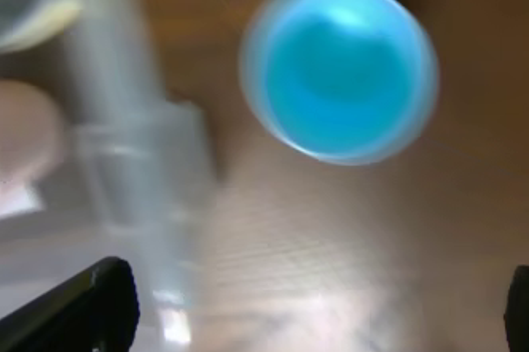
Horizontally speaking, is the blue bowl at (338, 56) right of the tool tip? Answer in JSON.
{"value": true}

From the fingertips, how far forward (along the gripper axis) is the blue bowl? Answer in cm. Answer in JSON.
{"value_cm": 20.9}

